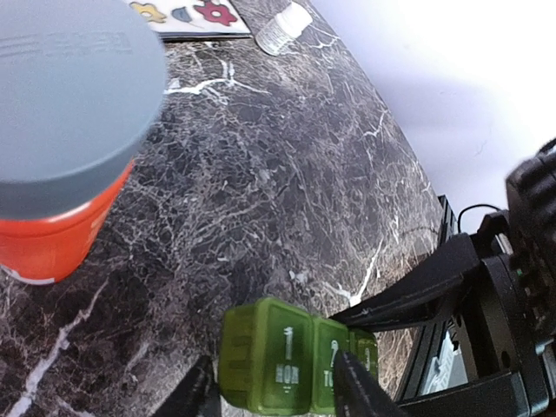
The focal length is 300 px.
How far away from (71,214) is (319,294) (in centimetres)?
19.4

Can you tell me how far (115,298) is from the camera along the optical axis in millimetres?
124

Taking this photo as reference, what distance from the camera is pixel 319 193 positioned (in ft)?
0.86

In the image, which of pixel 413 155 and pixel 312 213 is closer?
pixel 312 213

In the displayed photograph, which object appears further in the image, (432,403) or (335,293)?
(335,293)

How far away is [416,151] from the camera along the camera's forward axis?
609 mm

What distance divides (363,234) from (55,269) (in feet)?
0.87

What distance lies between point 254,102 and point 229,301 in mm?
168

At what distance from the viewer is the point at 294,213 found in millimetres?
231

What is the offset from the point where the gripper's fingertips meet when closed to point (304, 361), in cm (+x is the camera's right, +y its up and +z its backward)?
(1.0, 0.0, -0.4)

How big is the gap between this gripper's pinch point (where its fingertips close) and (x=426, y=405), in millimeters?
61

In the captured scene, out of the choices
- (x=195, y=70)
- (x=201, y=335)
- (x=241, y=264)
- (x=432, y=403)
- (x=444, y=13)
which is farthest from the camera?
(x=444, y=13)

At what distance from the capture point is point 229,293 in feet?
0.55

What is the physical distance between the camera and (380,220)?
328 mm

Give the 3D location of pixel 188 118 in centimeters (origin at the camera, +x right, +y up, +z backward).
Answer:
(-5.6, 6.3, -19.4)

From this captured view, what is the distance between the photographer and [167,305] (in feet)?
0.46

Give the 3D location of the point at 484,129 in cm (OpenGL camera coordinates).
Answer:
(45.1, 17.0, -50.1)

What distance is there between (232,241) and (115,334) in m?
0.09

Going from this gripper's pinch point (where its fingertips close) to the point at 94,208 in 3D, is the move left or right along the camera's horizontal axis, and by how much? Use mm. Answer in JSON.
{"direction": "left", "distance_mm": 39}

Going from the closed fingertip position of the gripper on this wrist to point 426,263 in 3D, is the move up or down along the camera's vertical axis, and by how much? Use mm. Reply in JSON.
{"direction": "up", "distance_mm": 30}

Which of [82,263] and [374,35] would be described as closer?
[82,263]

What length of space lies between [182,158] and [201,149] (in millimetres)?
17

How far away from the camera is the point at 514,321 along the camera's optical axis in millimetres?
84

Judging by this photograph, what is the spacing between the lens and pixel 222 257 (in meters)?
0.17

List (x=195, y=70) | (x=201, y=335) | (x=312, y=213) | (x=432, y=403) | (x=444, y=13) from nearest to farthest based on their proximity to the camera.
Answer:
1. (x=432, y=403)
2. (x=201, y=335)
3. (x=195, y=70)
4. (x=312, y=213)
5. (x=444, y=13)

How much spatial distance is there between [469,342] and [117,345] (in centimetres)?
17.7

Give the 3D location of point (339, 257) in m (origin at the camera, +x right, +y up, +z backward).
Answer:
(0.059, -0.041, -0.249)
